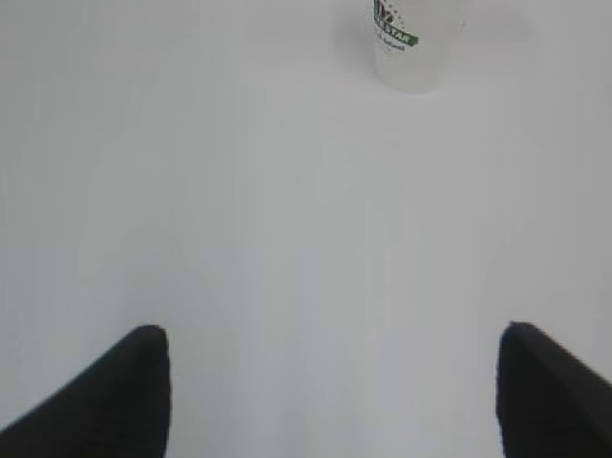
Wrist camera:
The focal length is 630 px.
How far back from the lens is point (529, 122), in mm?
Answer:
About 484 mm.
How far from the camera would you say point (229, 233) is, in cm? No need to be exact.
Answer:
About 43 cm.
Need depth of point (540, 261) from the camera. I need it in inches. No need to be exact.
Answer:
About 16 in.
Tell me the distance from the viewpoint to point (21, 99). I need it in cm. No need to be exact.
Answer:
About 50 cm.
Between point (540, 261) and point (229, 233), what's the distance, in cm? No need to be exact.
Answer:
About 21 cm.
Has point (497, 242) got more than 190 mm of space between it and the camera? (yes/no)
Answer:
Yes.
